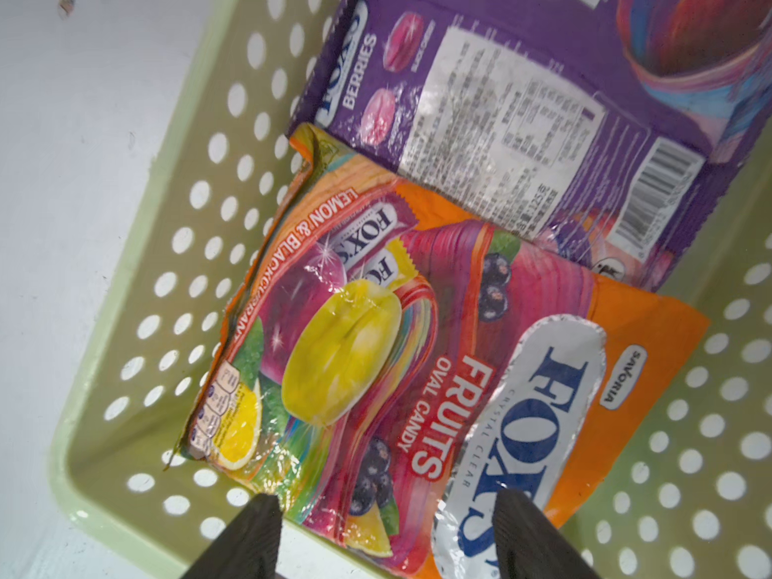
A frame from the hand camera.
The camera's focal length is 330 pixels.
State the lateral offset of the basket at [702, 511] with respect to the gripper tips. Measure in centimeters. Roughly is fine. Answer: About 11 centimeters to the right.
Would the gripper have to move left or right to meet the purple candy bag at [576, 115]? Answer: Right!
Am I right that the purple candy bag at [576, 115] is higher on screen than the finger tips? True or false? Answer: True.
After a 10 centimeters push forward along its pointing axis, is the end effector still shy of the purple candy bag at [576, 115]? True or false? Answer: False.
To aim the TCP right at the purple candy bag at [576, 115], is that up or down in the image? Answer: I'd say up.
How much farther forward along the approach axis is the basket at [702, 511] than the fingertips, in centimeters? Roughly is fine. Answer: About 1 centimeter along the axis.
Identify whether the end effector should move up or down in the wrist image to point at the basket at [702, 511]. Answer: Direction: down.
